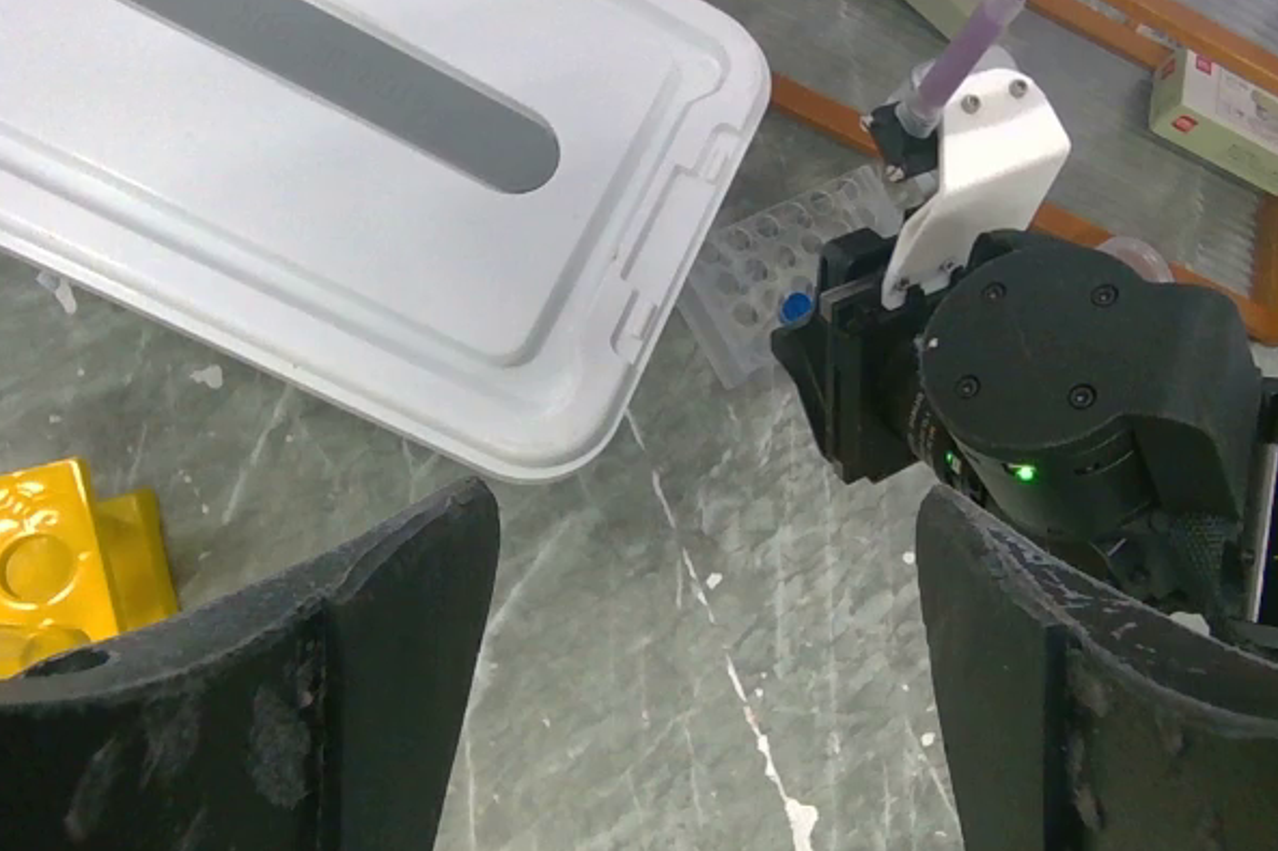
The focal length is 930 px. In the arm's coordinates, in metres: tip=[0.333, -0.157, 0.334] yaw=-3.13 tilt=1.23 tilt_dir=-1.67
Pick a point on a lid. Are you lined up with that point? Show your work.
Lid: pixel (298, 95)
Going straight down, the gripper lands at: (526, 631)
Offset right in the picture ≈ -0.106 m
Offset up in the picture ≈ 0.166 m
Picture right, in the arm's axes = (cos(yaw), sin(yaw)) = (cos(-3.13), sin(-3.13)) = (-1.000, -0.012)
Picture up, in the arm's axes = (-sin(yaw), cos(yaw)) = (0.012, -1.000)
Move = offset right · picture right + offset up · picture up = -0.106 · (-1.000, -0.012) + 0.166 · (0.012, -1.000) = (0.108, -0.165) m
New position = tip + move = (0.333, -0.157) + (0.108, -0.165) = (0.441, -0.322) m
Length of the move = √(0.108² + (-0.165)²) = 0.197 m
Lined up (within 0.02 m)? 0.197 ≥ 0.02, so no
